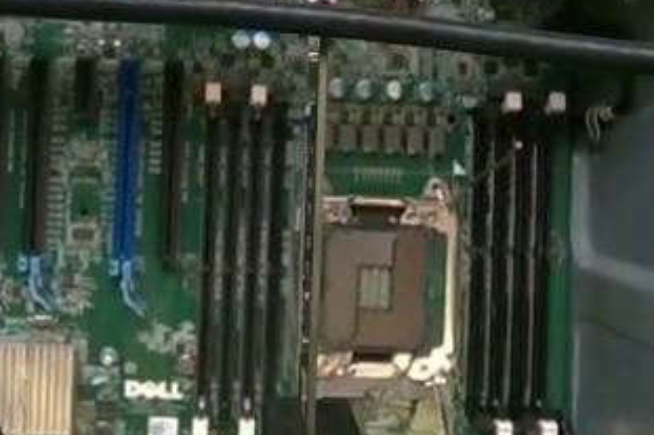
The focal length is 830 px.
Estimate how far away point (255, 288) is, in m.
0.380
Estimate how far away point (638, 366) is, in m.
0.321
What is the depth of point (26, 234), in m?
0.374
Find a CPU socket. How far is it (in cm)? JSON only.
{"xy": [387, 249], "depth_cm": 38.3}
